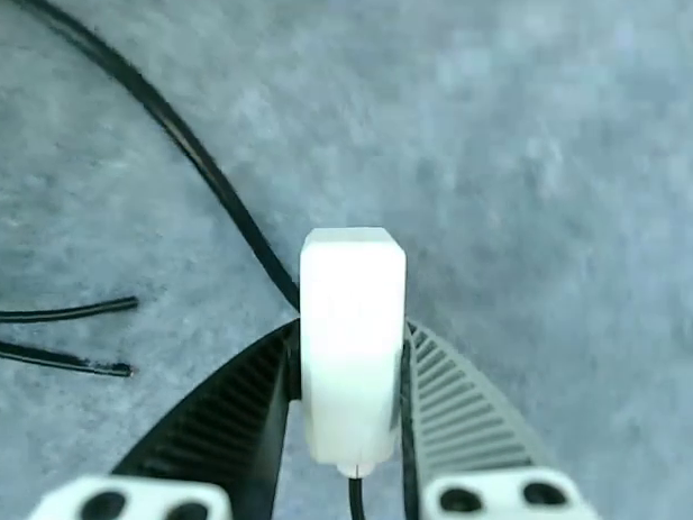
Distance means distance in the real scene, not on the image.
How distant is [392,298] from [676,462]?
133 mm

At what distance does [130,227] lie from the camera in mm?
136

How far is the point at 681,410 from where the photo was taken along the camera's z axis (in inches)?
6.20

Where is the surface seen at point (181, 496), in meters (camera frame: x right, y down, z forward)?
(-0.024, 0.034, 0.072)

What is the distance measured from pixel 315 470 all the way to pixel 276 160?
107 mm

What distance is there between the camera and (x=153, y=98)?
122mm

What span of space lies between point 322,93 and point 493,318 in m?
0.079

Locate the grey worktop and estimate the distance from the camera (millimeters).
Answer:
(548, 129), 124 millimeters

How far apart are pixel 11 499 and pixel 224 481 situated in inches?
6.11

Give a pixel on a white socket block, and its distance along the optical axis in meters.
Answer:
(352, 299), 0.102 meters

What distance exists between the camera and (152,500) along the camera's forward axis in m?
0.072

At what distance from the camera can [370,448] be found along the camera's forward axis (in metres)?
0.112

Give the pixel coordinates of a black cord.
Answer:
(201, 163)

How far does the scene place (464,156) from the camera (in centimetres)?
12.7

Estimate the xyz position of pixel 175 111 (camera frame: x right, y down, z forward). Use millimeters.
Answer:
(-41, -36, 124)

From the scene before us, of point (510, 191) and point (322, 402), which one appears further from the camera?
point (510, 191)

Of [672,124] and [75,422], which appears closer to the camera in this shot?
[672,124]

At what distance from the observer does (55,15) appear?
4.54 inches

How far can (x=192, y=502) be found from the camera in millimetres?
72

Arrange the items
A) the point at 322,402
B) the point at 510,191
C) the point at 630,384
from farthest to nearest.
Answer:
the point at 630,384 → the point at 510,191 → the point at 322,402
